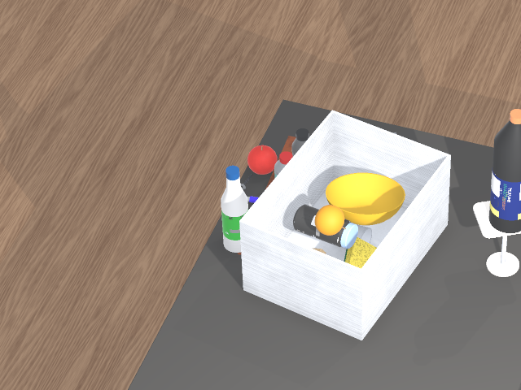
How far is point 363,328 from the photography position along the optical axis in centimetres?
441.0

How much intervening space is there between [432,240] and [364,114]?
1484 mm

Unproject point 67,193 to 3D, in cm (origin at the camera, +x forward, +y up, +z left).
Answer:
(586.2, 0.3, 54.9)

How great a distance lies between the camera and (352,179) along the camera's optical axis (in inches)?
181.59

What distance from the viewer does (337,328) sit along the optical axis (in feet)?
14.597

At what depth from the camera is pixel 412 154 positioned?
4.569 meters

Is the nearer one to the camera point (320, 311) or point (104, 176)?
point (320, 311)

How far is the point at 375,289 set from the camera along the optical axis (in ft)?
14.400

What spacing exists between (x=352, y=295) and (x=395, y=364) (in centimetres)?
17.9

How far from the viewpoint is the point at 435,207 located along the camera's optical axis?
14.906ft

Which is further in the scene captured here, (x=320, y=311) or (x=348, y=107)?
(x=348, y=107)

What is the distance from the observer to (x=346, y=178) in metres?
4.606

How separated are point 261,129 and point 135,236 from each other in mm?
550

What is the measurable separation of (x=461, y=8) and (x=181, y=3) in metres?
0.875

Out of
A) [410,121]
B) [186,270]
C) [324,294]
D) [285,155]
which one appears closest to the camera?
[324,294]

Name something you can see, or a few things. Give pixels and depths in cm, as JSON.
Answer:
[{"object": "bowl", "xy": [365, 197], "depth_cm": 461.1}]

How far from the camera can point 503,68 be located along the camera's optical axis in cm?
617.9

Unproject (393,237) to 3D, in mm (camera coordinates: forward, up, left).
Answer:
(4371, -91, -283)
